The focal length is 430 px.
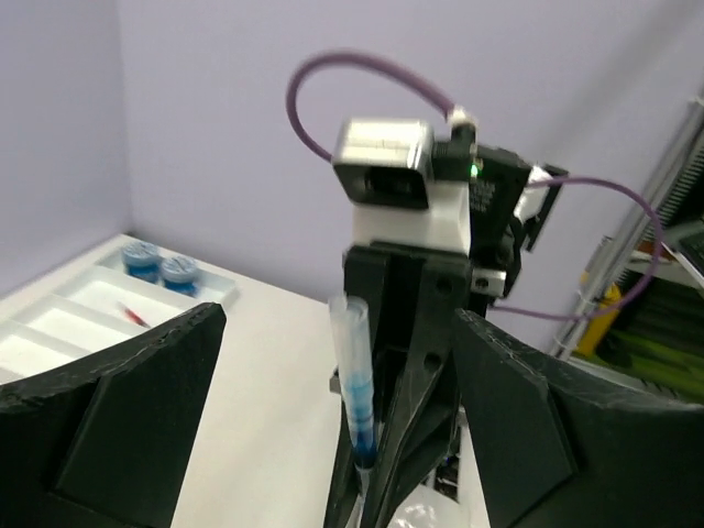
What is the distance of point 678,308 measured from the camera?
3002 mm

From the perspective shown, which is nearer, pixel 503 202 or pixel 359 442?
pixel 359 442

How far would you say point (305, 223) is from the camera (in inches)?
35.71

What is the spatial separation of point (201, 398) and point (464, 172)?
0.136m

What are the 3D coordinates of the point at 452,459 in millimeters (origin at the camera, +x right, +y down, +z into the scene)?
(157, 298, 669)

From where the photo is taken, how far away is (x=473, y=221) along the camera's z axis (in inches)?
10.13

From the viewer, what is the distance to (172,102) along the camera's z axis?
0.860m

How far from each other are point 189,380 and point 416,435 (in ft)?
0.347

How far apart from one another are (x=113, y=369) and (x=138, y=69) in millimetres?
943

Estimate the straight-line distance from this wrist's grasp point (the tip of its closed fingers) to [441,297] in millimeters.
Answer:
60

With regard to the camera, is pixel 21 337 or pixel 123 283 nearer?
pixel 21 337

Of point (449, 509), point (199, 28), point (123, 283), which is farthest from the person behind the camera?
point (123, 283)

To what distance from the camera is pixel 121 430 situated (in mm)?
88

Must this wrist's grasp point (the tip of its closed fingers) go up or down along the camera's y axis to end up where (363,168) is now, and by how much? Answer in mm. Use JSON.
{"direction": "up", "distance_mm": 58}

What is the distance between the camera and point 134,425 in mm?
93

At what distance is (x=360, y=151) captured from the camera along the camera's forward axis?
0.181 meters

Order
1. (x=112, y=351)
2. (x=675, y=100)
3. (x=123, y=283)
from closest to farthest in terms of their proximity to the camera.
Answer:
(x=112, y=351) → (x=675, y=100) → (x=123, y=283)

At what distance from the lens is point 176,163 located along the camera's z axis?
0.925 meters

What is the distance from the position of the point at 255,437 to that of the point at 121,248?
0.521m

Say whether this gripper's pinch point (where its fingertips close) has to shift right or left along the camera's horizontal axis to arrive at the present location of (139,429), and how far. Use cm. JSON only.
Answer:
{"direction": "left", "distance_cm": 4.1}

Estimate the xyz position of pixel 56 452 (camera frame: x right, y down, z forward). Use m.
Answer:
(-0.048, 0.030, 0.069)

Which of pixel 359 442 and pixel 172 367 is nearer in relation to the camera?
pixel 172 367

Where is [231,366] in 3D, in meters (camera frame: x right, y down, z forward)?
(-0.204, 0.167, 0.731)

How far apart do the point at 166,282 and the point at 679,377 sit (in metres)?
2.661

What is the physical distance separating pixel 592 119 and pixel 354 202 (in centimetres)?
62.6

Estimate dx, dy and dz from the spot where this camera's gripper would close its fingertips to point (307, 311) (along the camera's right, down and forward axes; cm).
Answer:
(-8.6, 7.4, 74.9)

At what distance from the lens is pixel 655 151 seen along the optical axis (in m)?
0.666
